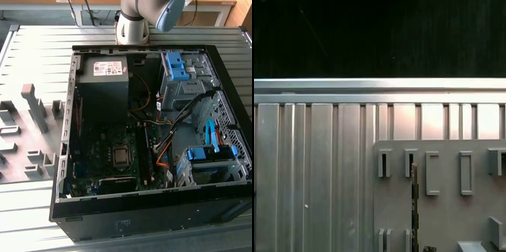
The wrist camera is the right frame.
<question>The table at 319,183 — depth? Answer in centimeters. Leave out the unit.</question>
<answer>43.2</answer>
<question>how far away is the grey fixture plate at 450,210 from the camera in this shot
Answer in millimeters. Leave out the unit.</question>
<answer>407</answer>
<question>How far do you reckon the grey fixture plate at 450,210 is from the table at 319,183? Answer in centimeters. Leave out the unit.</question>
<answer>18.8</answer>
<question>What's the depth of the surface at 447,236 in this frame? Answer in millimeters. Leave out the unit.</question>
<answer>405</answer>
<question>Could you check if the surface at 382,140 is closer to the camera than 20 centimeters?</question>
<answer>nope</answer>
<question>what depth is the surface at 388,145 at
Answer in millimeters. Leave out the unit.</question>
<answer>420</answer>
